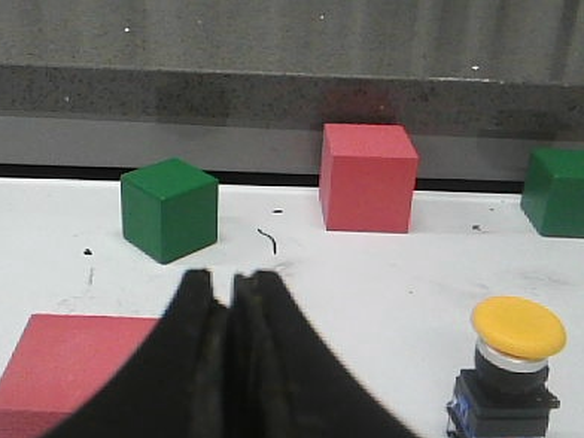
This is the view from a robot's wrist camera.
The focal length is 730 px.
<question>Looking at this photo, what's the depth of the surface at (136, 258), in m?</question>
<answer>0.486</answer>
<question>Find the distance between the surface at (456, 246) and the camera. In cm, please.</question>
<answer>52.7</answer>
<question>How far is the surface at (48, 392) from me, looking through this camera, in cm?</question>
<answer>28.0</answer>
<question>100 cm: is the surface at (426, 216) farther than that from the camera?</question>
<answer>No</answer>
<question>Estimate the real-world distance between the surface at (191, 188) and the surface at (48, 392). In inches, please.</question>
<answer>8.4</answer>
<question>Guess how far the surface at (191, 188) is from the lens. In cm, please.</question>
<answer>47.3</answer>
